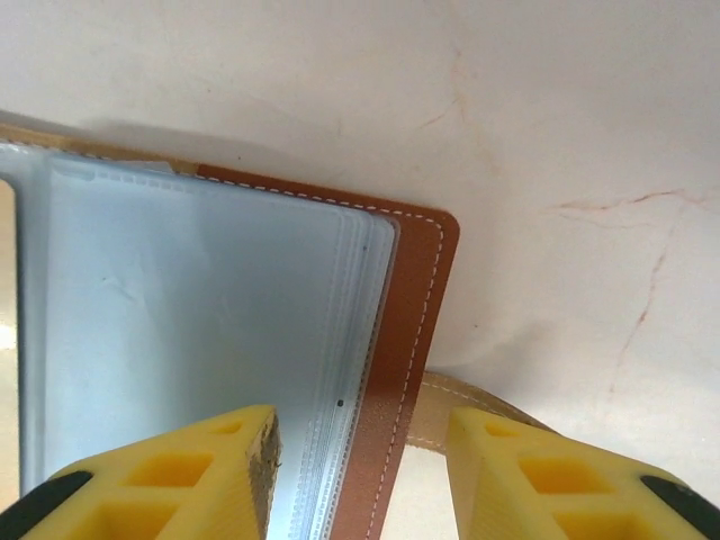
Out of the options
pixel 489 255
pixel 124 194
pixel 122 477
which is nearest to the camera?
pixel 122 477

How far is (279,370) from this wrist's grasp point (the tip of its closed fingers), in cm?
2.4

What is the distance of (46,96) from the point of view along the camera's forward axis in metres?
0.084

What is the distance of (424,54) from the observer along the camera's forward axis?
0.311 feet

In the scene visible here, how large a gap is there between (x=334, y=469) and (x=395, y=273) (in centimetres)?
5.4

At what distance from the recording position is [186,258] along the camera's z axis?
9.4 cm

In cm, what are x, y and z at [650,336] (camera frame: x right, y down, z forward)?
(8.5, 1.9, 12.7)

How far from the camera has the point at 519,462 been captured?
0.225 feet

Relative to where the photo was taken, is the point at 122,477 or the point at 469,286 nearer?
the point at 122,477

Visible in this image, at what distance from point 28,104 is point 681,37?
14.4cm

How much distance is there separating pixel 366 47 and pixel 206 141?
1.52 inches

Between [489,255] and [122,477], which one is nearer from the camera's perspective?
[122,477]

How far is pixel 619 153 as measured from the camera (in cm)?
11.0

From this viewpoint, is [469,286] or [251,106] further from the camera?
[469,286]

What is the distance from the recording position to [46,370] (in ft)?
0.309

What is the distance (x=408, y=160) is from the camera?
10.0 centimetres

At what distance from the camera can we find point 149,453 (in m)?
0.070

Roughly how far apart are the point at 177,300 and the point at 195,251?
0.012 metres

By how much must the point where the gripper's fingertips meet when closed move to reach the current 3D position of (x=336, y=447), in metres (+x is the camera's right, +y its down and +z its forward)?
(-0.007, 0.011, 0.018)

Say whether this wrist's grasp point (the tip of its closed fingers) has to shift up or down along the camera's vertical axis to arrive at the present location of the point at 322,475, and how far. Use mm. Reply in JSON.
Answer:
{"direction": "down", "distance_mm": 19}

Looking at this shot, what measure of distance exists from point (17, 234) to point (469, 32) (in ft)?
0.336

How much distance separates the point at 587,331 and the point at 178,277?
0.107 m

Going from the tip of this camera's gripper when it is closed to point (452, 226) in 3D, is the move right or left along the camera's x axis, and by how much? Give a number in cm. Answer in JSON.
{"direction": "right", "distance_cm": 2.1}

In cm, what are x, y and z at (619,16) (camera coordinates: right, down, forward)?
(6.0, -5.8, 10.1)

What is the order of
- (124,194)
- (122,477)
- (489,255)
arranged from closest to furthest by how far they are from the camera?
1. (122,477)
2. (124,194)
3. (489,255)

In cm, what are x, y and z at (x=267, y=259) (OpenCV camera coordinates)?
(-2.0, -0.2, 9.7)

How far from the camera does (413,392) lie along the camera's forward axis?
0.365 feet
